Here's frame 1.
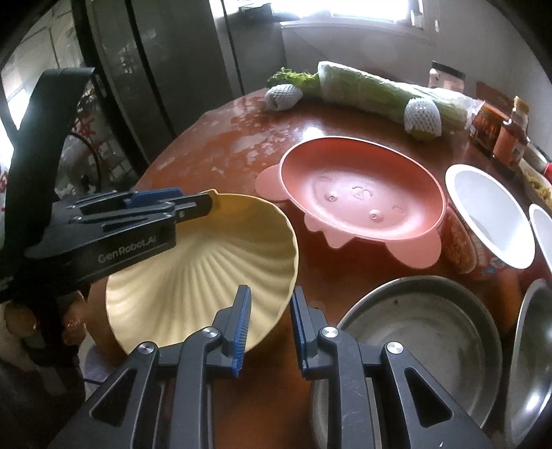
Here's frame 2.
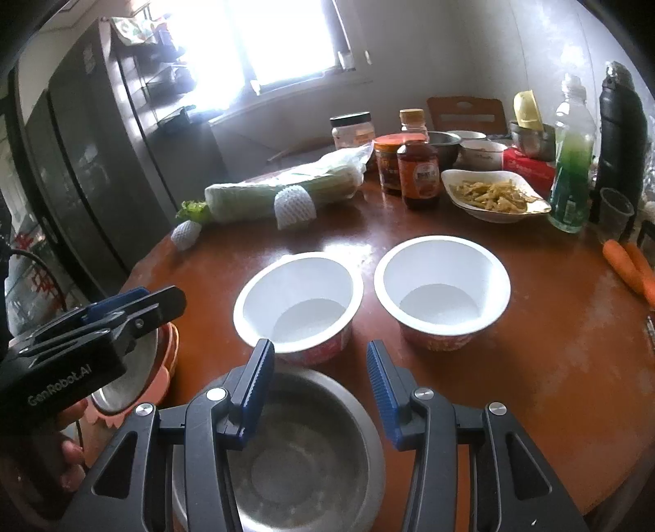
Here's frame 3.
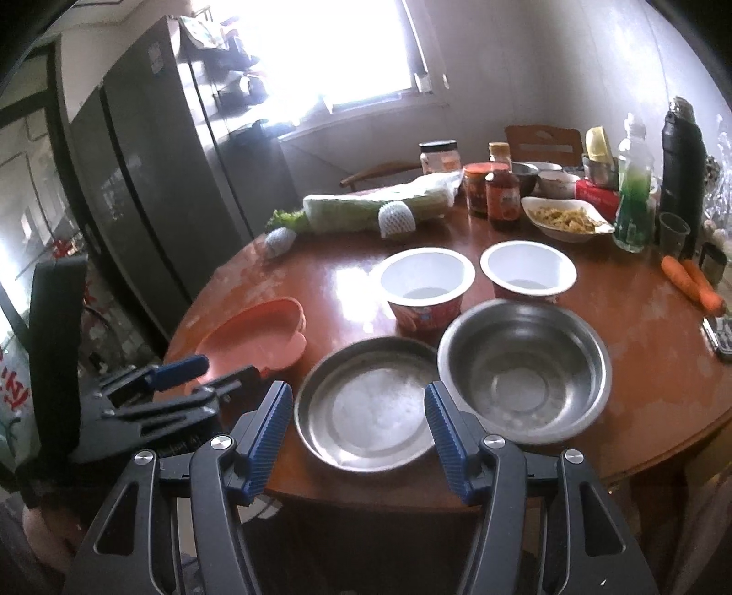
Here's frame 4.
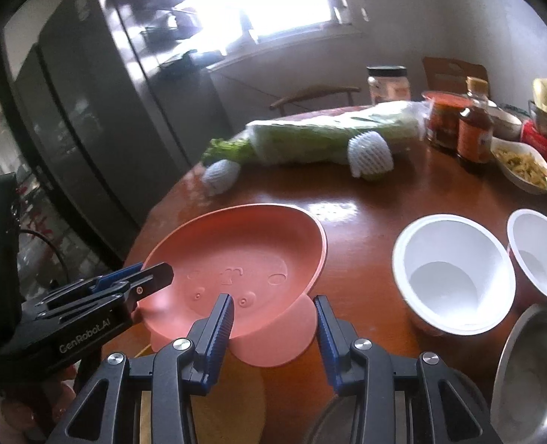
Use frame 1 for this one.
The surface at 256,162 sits 248 millimeters from the camera.
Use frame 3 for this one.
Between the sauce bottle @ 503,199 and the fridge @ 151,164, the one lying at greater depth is the fridge.
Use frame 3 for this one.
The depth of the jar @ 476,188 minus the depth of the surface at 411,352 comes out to 199 millimeters.
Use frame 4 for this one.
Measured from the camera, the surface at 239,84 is 1167 millimeters away.
